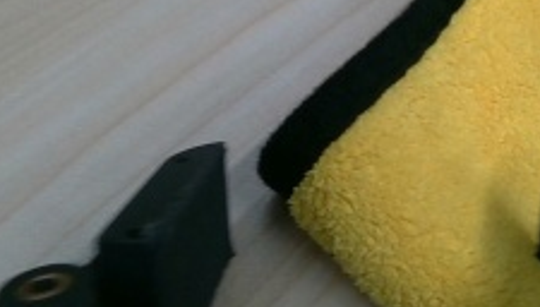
how far is it pixel 464,224 to pixel 234,255
Measure in meters. Roughly is fine. Tell me briefly. The segment joining pixel 464,224 and pixel 234,255 has a length of 0.05 m.
Tell me which of pixel 291,178 and pixel 97,130 sits nearer to the lens. Tell me briefly. For pixel 291,178 versus pixel 97,130, closer to the camera is pixel 291,178.
how far apart pixel 433,3 and pixel 356,73
Measure in meters. Roughly is fine. Tell me briefly. The segment joining pixel 433,3 and pixel 356,73 has a length of 0.04 m.
What distance separates pixel 433,3 from the camera? Measure in meters. Roughly is fine. Tell me briefly. The z-distance from the camera to pixel 433,3 is 0.12 m.
Need depth of pixel 356,73 from the camera. Measure in meters. Roughly is fine. Tell me briefly. Looking through the camera, pixel 356,73 is about 0.10 m away.
